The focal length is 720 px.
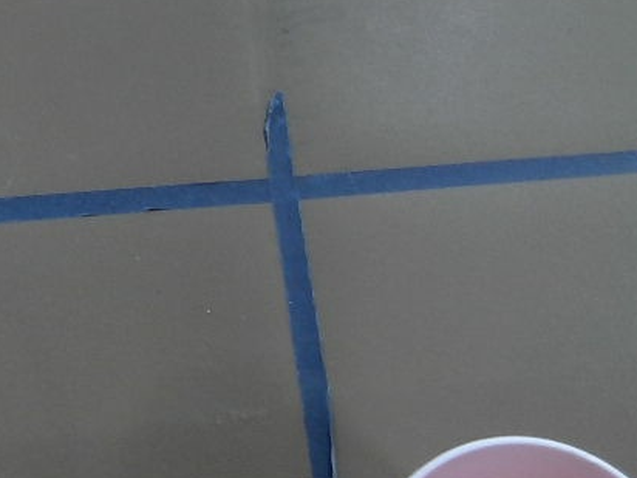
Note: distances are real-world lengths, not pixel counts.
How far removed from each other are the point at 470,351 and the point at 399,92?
107 mm

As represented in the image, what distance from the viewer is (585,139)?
29.4 cm

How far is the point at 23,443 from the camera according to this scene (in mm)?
219

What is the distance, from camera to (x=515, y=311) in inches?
10.26

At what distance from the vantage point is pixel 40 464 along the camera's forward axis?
0.217 metres

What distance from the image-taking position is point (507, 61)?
0.304 metres

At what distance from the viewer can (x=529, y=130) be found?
0.292 meters

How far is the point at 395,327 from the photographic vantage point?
0.252 m

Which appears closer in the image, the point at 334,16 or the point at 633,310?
the point at 633,310

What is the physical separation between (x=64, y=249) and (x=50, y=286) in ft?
0.046

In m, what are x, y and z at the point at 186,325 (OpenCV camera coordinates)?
(-0.045, 0.029, 0.241)

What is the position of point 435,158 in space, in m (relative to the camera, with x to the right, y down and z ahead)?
(0.045, -0.031, 0.281)

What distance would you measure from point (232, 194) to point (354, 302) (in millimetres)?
59

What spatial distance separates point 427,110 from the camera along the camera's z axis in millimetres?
289

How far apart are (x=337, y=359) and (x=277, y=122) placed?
94mm

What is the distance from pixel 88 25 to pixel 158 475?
0.173 metres

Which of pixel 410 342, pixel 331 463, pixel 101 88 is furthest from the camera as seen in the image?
pixel 101 88

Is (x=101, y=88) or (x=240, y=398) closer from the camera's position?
(x=240, y=398)

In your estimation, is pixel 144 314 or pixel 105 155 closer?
pixel 144 314

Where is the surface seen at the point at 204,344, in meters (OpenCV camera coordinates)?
(-0.038, 0.035, 0.239)

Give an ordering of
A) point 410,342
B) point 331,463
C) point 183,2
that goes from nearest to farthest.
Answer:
point 331,463 → point 410,342 → point 183,2

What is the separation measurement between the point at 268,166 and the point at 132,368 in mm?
89

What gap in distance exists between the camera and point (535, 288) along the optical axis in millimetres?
266
